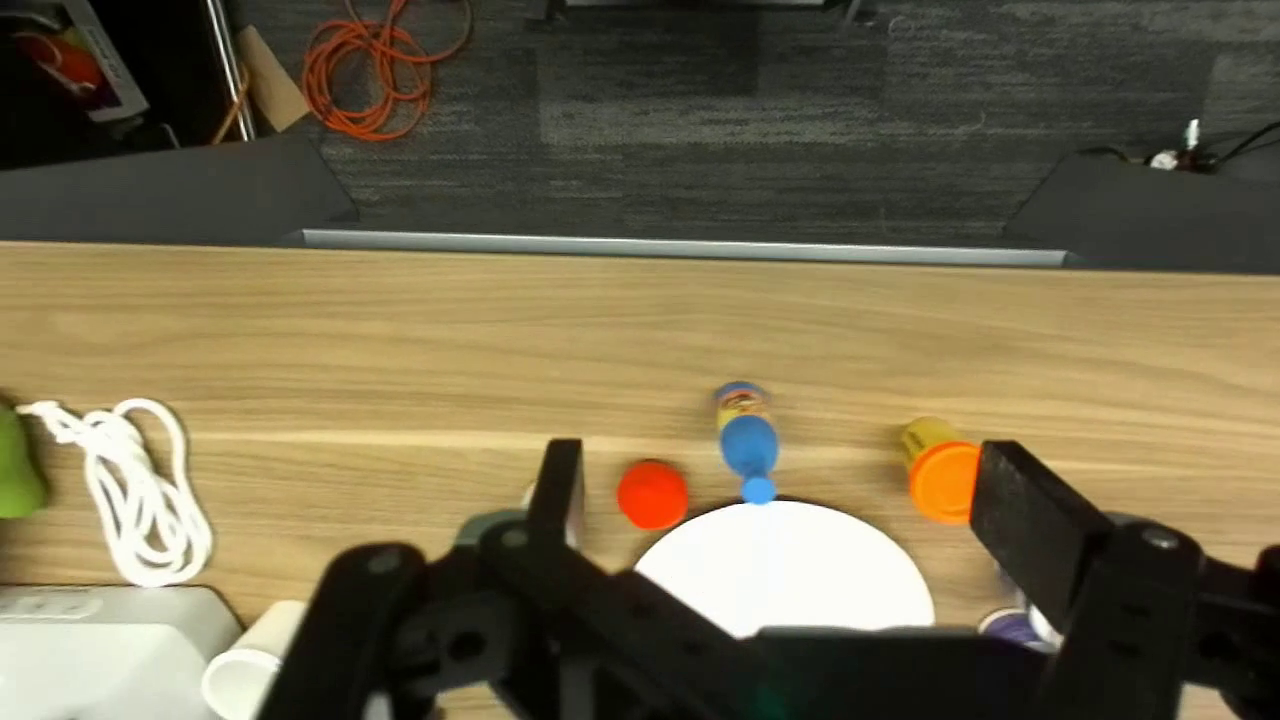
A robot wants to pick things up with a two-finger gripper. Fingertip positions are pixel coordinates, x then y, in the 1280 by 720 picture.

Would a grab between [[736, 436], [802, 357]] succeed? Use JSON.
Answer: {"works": false, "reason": "finger_hits_object"}

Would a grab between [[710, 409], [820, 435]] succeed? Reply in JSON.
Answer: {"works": false, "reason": "misses"}

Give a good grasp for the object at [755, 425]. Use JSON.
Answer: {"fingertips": [[700, 442], [809, 467]]}

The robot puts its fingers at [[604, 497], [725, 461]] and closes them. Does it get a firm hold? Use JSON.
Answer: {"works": false, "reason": "blocked"}

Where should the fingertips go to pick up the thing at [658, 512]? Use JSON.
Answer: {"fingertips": [[607, 505], [700, 462]]}

